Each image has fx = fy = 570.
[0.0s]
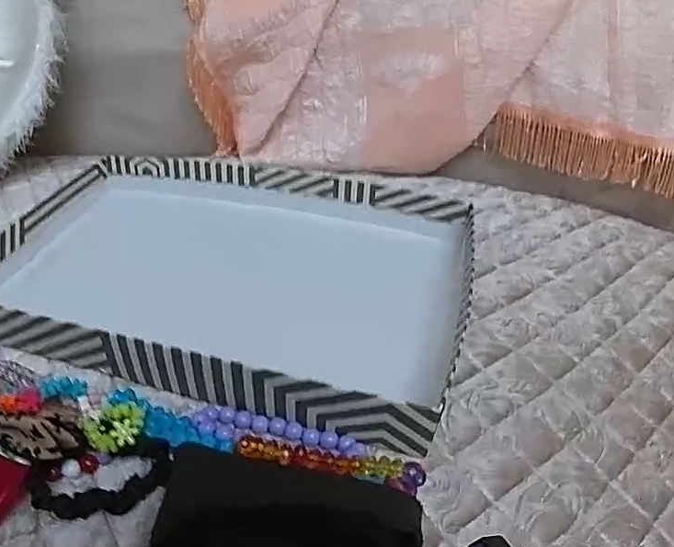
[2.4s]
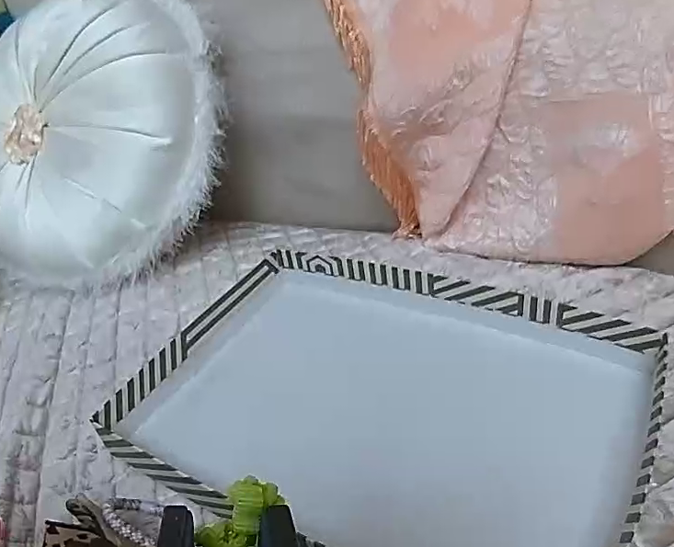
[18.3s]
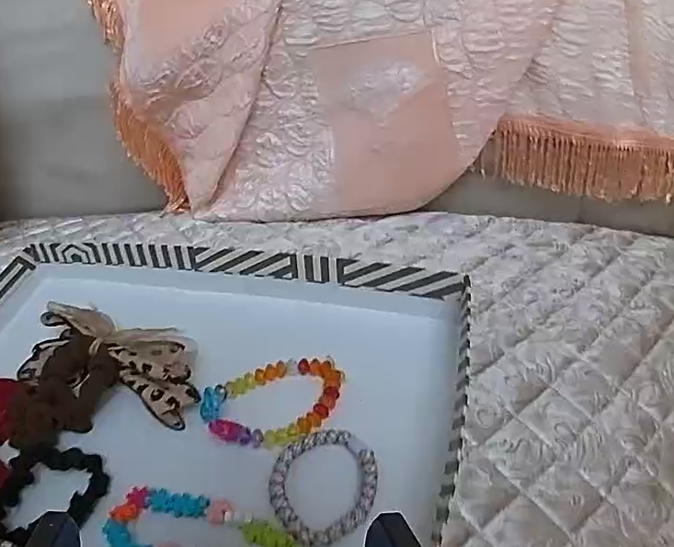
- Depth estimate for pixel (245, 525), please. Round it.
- 24 cm.
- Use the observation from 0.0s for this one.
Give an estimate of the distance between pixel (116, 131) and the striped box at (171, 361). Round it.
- 46 cm.
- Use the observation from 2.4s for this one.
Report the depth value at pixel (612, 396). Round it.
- 34 cm.
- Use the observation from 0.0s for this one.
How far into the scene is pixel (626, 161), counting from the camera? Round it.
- 51 cm.
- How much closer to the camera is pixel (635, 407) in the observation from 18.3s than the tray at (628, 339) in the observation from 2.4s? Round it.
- 6 cm.
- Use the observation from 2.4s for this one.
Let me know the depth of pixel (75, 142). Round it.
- 53 cm.
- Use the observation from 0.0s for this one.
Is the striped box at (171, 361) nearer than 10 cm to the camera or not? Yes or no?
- No.
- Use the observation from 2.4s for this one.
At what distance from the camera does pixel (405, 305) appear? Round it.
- 45 cm.
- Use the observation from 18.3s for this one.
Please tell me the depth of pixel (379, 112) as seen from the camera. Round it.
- 42 cm.
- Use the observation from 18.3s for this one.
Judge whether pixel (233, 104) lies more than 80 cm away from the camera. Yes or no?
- No.
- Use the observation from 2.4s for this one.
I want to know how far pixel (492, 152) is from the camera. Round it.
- 49 cm.
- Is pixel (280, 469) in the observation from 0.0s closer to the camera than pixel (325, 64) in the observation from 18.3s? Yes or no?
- Yes.
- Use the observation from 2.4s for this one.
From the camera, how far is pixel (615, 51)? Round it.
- 40 cm.
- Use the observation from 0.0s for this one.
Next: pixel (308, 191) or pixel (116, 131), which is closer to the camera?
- Pixel (308, 191).
